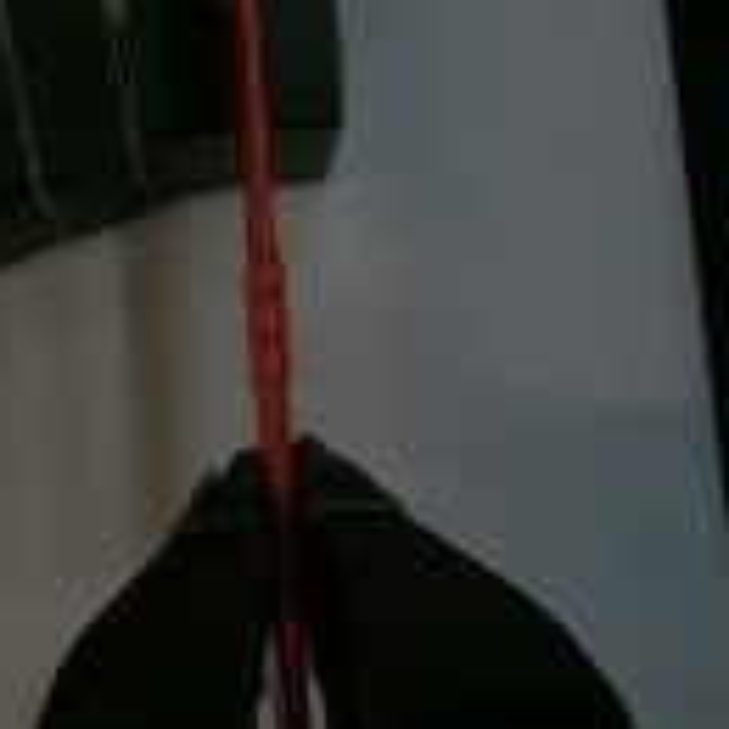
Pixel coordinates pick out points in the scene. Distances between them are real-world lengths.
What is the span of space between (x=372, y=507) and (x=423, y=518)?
9.7 cm

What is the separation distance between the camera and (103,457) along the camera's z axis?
0.201 metres

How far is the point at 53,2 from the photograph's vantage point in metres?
0.171

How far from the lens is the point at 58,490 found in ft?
0.653

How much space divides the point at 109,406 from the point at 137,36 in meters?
0.067

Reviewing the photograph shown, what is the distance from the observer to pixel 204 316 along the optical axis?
0.206 meters

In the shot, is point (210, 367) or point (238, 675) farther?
point (210, 367)

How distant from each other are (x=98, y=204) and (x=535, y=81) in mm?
108

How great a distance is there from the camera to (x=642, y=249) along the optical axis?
221mm

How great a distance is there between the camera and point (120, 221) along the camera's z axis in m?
0.202

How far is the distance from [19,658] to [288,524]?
0.358ft

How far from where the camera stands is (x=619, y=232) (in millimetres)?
221

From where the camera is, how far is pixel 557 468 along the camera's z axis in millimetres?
214

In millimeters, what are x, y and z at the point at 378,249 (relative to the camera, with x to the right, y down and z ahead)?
(3, -20, 213)

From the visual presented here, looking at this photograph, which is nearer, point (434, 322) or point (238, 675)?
point (238, 675)

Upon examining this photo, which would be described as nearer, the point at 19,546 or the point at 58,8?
the point at 58,8

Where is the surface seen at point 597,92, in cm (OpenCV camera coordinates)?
(5.6, -4.9, 22.3)

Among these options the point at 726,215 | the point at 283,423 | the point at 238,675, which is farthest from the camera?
the point at 726,215

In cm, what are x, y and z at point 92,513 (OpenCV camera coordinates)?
(-6.4, 2.6, 19.9)

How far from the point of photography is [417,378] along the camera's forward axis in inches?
8.32

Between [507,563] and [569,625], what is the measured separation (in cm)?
1.8

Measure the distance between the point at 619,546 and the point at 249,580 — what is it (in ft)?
0.451

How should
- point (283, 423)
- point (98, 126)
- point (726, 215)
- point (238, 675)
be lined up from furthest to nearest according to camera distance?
1. point (726, 215)
2. point (98, 126)
3. point (283, 423)
4. point (238, 675)
